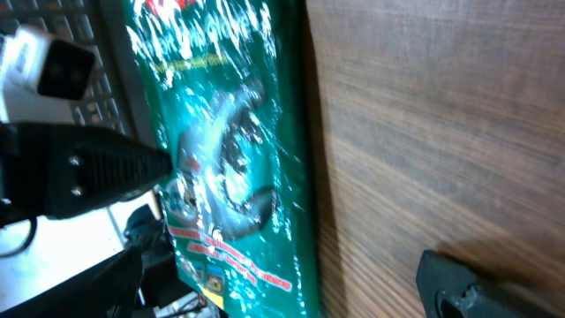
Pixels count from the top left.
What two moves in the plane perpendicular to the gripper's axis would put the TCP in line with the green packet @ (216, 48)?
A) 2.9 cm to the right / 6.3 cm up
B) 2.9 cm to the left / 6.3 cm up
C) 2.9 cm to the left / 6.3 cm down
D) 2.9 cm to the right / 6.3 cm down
B)
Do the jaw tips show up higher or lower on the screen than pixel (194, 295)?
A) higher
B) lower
A)
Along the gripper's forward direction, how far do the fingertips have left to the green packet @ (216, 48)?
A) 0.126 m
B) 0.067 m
B)
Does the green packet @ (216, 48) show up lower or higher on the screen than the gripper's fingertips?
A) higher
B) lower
A)
